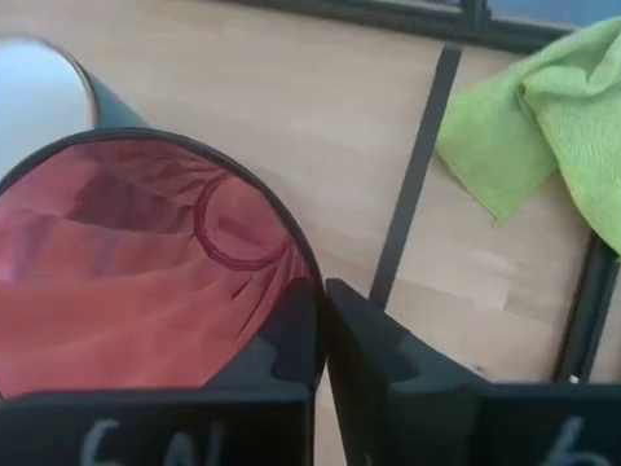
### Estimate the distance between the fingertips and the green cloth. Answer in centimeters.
About 35.2 cm

